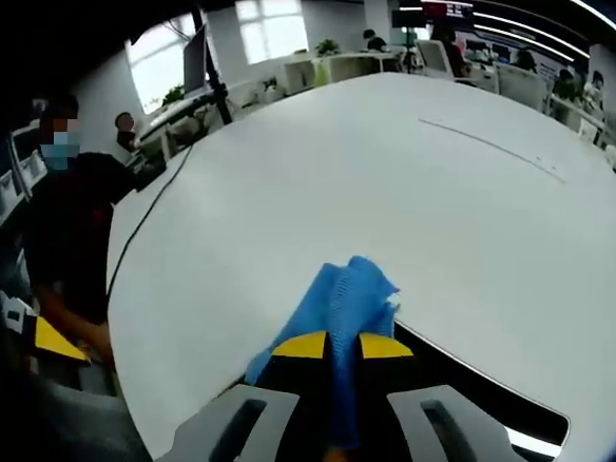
Q: Ranking point (470, 69) and the cloth seen at (340, 303) by distance from the camera, which comes out farther?
A: point (470, 69)
Q: point (195, 123) vs point (181, 197), which is further away
A: point (195, 123)
Q: So how far away from us is point (390, 203) in this picture (centimetres)?
A: 20.3 cm
Q: For this image, determine the depth of point (190, 371). Answer in centimetres.
A: 13.0 cm
Q: How distant is point (207, 147) from the cloth seen at (340, 303) (centimetres)?
A: 49.1 cm
Q: Tell me the distance between point (190, 371) and point (470, 69). Answer in centimetres.
A: 280.0 cm
